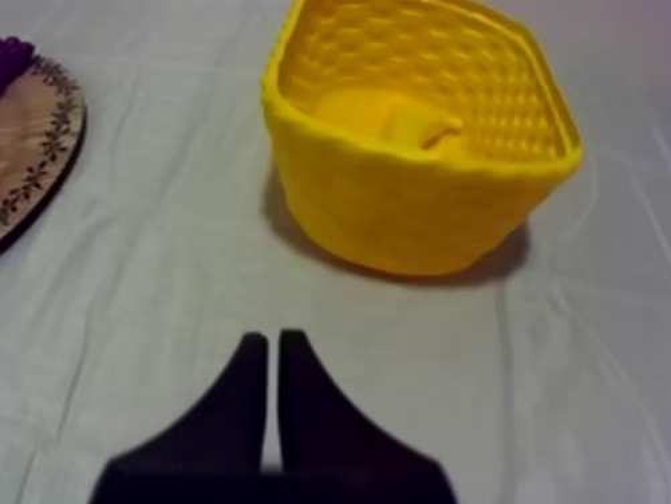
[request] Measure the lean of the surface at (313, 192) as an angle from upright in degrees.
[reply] 11 deg
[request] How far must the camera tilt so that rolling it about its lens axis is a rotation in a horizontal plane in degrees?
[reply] 39 deg
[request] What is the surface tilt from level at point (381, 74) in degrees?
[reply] 79 deg
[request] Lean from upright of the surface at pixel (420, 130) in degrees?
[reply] 86 deg
